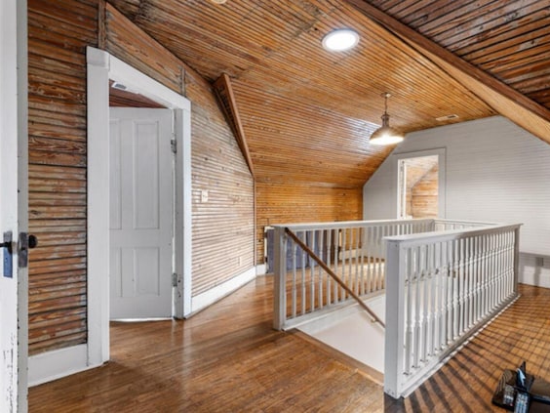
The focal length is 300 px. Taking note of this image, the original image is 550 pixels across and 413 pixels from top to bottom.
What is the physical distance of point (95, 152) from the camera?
2.09 m

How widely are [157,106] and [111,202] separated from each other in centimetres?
107

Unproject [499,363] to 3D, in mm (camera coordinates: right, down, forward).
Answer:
(1621, 1132, 2127)

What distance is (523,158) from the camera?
4.45 meters

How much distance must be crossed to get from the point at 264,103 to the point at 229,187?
3.83ft

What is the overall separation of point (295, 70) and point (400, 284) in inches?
93.2

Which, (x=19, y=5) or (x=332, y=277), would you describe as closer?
(x=19, y=5)

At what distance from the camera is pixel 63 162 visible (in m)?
1.99

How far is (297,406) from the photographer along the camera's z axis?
170cm

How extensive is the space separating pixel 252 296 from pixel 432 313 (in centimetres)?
221

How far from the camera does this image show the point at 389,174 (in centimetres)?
612

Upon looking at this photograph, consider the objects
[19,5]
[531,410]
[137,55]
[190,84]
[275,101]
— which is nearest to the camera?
[19,5]

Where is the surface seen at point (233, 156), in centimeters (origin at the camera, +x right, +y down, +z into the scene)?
(-57, -68, 411)

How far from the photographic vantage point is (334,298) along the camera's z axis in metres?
3.31

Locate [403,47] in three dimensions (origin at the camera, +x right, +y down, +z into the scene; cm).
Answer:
(113, -140, 262)

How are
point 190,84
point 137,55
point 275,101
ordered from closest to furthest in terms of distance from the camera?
point 137,55, point 190,84, point 275,101

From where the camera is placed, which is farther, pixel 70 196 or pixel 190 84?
pixel 190 84

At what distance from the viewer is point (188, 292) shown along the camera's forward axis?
302 cm

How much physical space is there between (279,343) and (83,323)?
1.45m

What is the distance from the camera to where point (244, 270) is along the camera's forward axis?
14.5ft

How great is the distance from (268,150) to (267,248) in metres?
1.62

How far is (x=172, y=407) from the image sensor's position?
5.56 feet
